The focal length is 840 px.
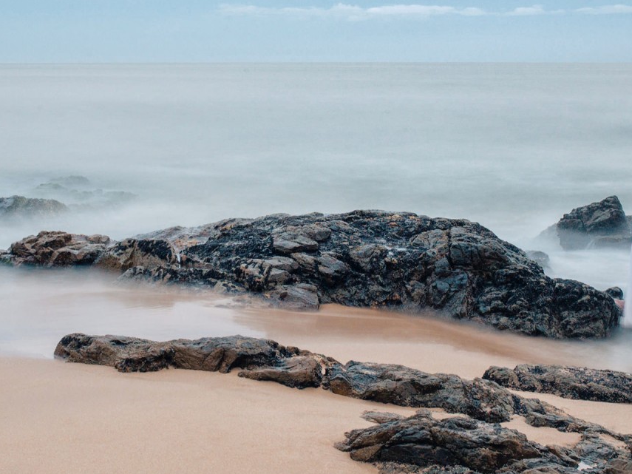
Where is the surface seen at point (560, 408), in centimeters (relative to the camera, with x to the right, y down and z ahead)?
(154, 108, 534)

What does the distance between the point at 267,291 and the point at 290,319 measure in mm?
718

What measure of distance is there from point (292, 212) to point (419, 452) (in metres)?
12.1

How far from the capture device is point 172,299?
827 cm

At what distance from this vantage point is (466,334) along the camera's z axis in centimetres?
769

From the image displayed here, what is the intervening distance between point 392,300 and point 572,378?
257 cm

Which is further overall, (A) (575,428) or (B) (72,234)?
(B) (72,234)

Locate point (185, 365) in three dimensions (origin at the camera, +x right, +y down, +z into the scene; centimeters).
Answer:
(-84, 83, 553)

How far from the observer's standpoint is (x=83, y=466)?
3592 millimetres

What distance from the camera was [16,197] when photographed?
1366cm

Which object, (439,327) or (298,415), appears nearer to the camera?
(298,415)

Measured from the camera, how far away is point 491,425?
158 inches

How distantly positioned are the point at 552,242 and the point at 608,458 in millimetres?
9204

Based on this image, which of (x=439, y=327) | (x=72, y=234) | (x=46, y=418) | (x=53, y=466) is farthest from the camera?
(x=72, y=234)

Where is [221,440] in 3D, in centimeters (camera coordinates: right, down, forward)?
(-44, 94, 398)

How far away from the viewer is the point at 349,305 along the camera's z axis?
27.2ft

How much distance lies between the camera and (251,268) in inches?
338

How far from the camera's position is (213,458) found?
3736 mm

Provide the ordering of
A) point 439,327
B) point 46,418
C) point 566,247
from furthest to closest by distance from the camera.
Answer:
point 566,247
point 439,327
point 46,418

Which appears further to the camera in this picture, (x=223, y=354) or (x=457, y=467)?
(x=223, y=354)

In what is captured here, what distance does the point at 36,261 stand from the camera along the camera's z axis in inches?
374

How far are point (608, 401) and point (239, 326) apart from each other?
122 inches

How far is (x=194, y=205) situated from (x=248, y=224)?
653 centimetres
